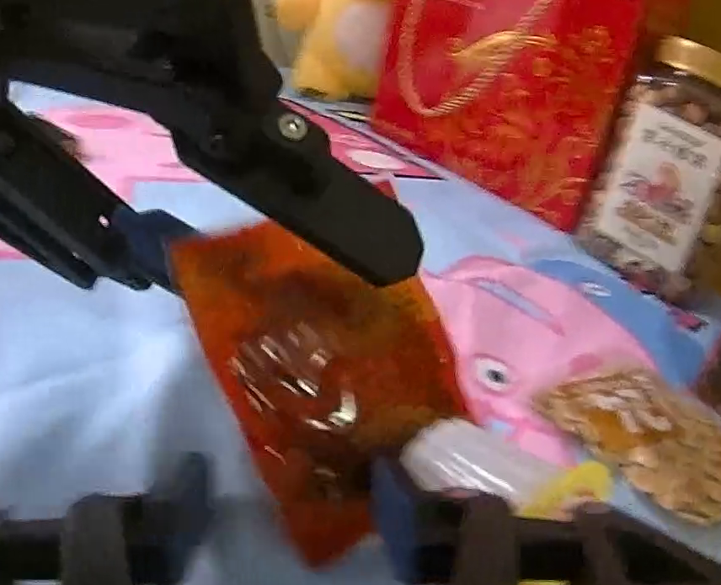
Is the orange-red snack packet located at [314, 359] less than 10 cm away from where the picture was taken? No
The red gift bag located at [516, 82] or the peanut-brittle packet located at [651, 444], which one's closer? It looks like the peanut-brittle packet is nearer.
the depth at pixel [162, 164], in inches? Pixel [162, 164] sits about 13.6 in away.
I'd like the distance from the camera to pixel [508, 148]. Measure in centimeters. 43.8 cm.
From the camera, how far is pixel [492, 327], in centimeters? The camera is 26.8 cm from pixel [492, 327].
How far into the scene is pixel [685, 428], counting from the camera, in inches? 8.5 in, roughly.
